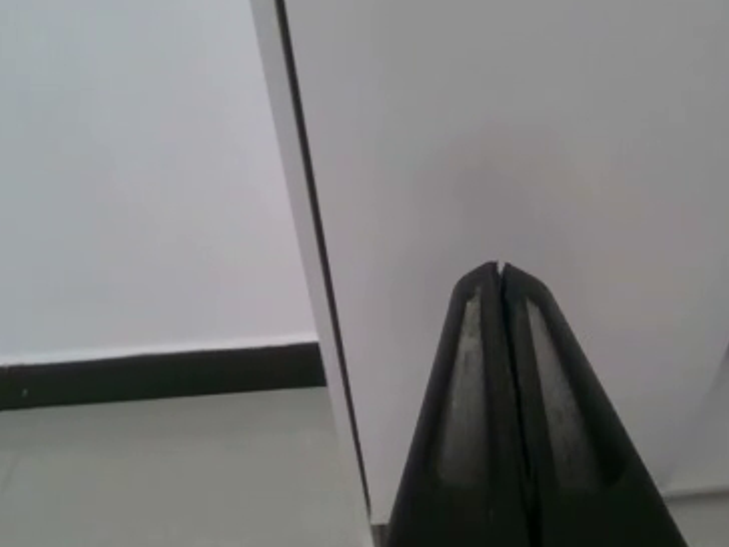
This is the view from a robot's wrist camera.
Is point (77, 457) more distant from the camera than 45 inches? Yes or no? no
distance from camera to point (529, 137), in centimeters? about 30.7 centimeters
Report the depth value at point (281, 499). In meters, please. about 0.753 meters
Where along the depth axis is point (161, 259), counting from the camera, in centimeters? about 74.7 centimeters
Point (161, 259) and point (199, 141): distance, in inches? about 6.1 inches
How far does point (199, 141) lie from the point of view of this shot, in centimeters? about 65.8 centimeters
